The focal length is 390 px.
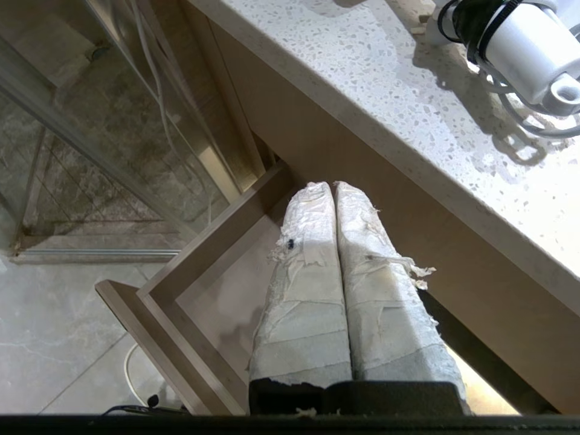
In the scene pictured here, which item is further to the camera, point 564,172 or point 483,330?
point 483,330

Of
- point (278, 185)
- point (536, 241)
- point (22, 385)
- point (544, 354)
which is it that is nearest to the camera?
point (536, 241)

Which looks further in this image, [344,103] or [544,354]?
[544,354]

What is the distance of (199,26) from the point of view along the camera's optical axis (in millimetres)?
480

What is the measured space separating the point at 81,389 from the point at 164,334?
0.551 meters

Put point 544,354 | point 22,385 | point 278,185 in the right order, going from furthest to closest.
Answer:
point 22,385, point 278,185, point 544,354

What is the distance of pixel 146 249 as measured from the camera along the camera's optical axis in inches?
44.91

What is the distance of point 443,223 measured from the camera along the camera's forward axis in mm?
358

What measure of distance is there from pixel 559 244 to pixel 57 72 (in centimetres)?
164.3

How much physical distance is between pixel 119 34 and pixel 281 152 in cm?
27.4

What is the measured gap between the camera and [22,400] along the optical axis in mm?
1063

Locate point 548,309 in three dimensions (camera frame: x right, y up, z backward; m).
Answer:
(0.216, -0.077, -0.320)

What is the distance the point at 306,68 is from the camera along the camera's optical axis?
30.4 cm

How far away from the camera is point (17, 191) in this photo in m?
1.242

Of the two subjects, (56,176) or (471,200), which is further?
(56,176)

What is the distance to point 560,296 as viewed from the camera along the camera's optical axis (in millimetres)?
257

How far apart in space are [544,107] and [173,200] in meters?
1.094

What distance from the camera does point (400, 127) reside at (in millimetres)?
275

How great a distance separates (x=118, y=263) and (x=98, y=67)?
0.734 metres

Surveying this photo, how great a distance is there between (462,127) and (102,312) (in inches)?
44.31

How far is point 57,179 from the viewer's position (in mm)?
1265

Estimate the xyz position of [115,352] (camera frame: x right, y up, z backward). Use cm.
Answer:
(-47.9, -37.2, -108.1)

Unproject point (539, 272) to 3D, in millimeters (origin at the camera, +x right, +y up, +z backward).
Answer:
(167, -37, -257)
